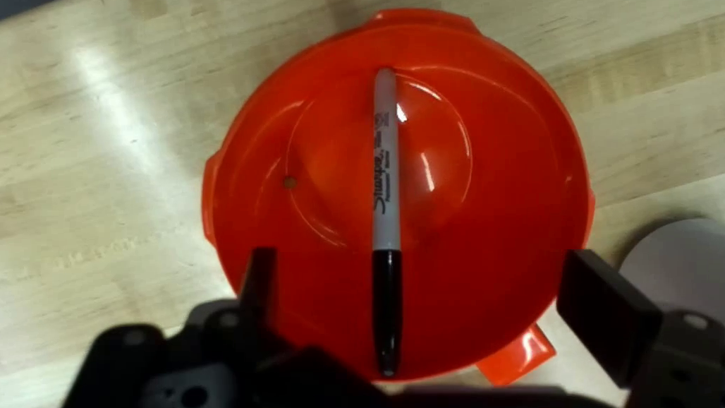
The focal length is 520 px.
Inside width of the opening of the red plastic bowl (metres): 0.13 m
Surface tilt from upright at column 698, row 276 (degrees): 1 degree
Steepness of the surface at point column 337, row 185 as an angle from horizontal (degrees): 2 degrees
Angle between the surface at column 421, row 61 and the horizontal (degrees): 72 degrees
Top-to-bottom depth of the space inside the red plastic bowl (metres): 0.08 m
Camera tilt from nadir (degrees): 18 degrees
